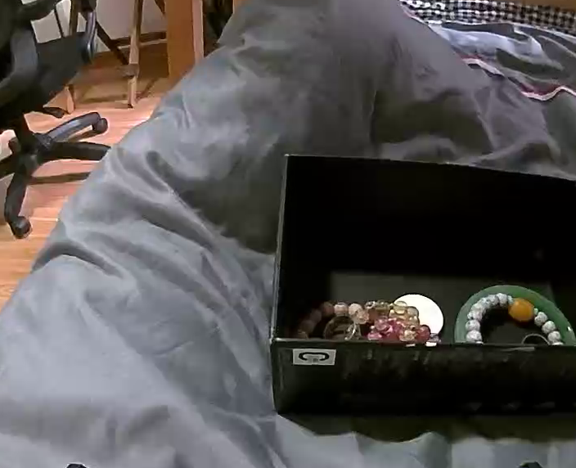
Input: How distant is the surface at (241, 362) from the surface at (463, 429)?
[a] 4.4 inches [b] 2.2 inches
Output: a
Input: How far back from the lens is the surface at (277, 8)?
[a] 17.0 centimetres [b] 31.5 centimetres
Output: b
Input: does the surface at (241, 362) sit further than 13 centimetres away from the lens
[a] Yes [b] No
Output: a
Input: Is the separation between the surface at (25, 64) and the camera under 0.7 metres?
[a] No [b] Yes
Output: a
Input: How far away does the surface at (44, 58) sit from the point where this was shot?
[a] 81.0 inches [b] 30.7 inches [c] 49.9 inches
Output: c
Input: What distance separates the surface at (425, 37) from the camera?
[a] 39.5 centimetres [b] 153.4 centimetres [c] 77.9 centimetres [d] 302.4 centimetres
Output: a
